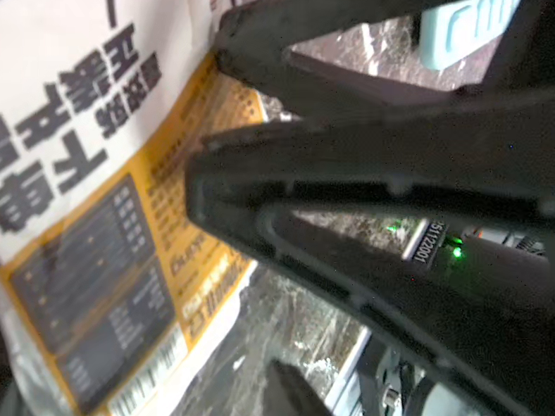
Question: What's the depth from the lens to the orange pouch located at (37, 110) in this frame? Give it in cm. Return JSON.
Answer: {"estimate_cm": 7.3}

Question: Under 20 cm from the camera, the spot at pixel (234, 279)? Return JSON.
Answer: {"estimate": true}

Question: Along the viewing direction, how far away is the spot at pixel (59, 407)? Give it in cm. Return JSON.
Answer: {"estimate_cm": 10.0}

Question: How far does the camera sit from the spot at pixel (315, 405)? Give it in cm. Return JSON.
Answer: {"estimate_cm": 9.0}

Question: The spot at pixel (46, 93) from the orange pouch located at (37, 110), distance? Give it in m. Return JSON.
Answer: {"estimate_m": 0.003}

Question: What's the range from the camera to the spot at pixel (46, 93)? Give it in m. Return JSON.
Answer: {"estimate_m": 0.074}

